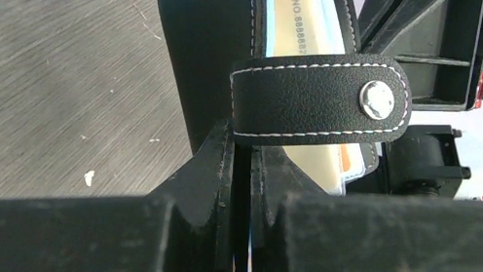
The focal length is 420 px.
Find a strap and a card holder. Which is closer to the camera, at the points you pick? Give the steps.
Strap: pixel (318, 99), depth ≈ 10.0 cm
Card holder: pixel (212, 2), depth ≈ 14.6 cm
Compare the depths: 10.0 < 14.6
Closer to the camera: strap
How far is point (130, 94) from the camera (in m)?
0.329
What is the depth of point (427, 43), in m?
0.204
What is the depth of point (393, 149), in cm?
45.9
